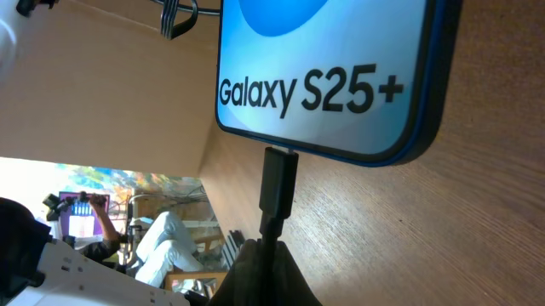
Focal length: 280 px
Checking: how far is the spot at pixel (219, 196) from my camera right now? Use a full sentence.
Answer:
In this image, the depth of the spot at pixel (219, 196) is roughly 0.720 m.
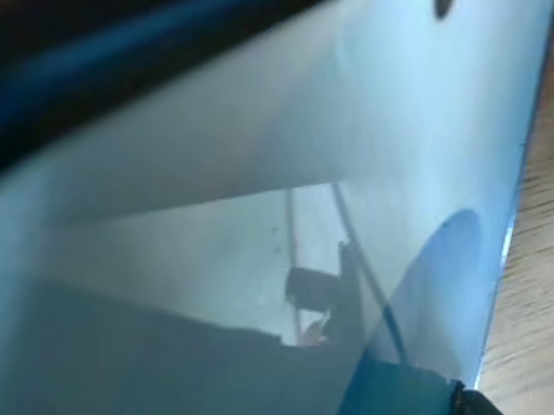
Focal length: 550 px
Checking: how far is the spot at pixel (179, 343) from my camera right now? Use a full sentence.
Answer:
In this image, the depth of the spot at pixel (179, 343) is roughly 0.076 m.
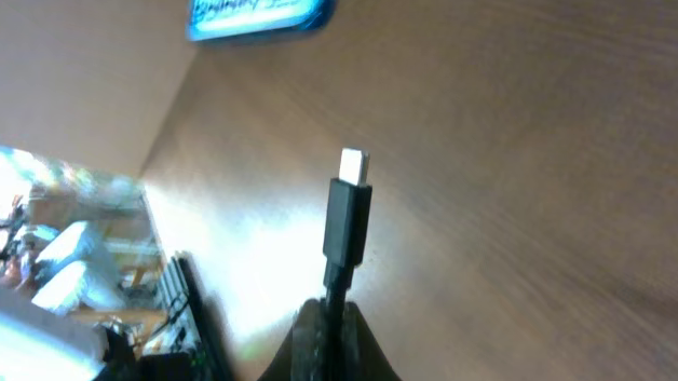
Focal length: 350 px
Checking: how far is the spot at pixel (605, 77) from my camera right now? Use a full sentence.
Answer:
In this image, the depth of the spot at pixel (605, 77) is roughly 0.239 m.
